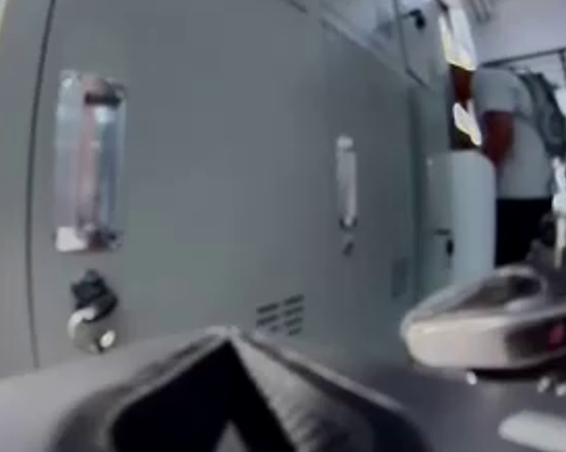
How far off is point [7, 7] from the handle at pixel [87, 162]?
About 10.8 cm.

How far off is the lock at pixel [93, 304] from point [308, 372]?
About 12.3 cm.

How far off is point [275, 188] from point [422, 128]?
About 46.1 cm.

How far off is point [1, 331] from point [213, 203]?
About 16.3 cm.

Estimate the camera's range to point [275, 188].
It's 28.2 cm away.

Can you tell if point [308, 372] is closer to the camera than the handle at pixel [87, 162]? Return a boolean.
true

